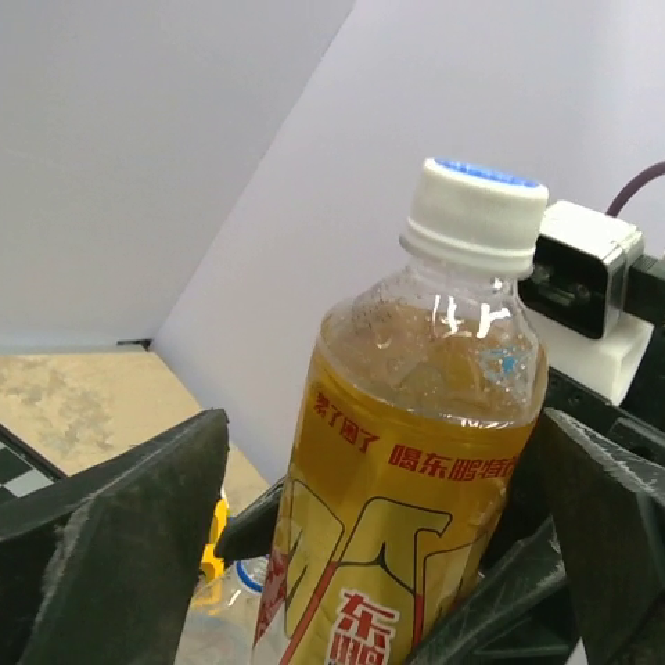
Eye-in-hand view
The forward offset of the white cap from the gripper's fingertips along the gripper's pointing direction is 1.3 centimeters.
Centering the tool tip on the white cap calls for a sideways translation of 2.2 centimeters to the right.
